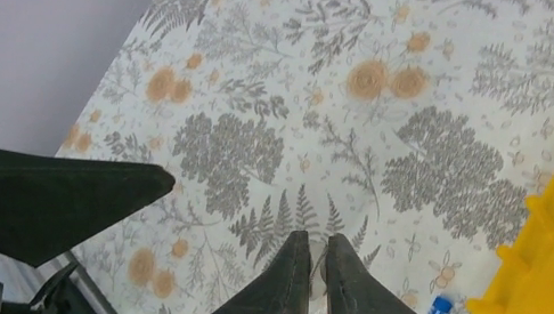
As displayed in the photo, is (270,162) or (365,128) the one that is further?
(270,162)

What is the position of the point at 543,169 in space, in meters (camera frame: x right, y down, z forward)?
(0.189, 0.009, 0.333)

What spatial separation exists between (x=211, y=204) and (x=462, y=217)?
25.1 cm

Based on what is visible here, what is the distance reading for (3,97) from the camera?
669 mm

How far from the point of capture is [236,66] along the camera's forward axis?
1.801 feet

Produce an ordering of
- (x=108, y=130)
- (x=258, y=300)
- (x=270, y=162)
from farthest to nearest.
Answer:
(x=108, y=130), (x=270, y=162), (x=258, y=300)

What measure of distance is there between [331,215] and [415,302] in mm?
104

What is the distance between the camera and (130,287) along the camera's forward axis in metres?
0.529

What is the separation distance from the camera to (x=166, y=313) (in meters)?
0.489

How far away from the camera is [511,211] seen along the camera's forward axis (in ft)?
1.101

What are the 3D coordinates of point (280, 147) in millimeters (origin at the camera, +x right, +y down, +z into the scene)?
(5, -8, 475)

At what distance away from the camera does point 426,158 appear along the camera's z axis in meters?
0.387

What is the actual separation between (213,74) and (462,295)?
0.359 meters

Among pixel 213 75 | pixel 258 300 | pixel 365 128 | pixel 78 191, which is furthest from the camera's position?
pixel 213 75

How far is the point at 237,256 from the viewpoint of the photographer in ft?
1.515

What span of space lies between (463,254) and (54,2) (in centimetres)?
58.3

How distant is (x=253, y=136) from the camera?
500 mm

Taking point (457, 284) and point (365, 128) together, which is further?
point (365, 128)

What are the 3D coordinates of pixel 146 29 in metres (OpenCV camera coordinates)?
(-0.168, -0.165, 0.669)

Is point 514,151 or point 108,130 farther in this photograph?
point 108,130

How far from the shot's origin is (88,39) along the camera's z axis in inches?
27.70

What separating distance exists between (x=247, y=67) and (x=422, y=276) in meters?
0.293

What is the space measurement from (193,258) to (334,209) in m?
0.161
